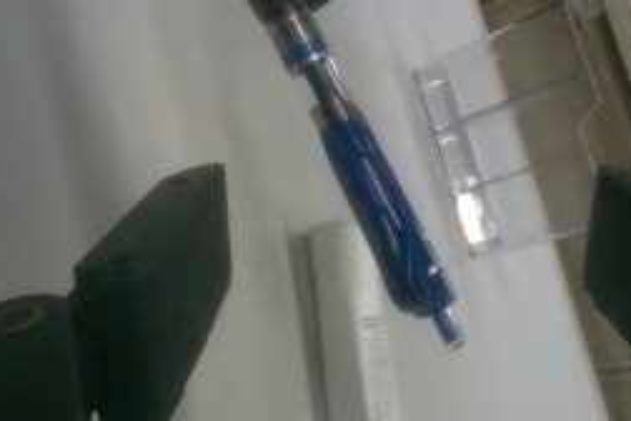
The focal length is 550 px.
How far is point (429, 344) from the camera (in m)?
0.266
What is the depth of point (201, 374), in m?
0.160
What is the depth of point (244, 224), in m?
0.192
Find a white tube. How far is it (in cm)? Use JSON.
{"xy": [356, 354], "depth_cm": 18.9}
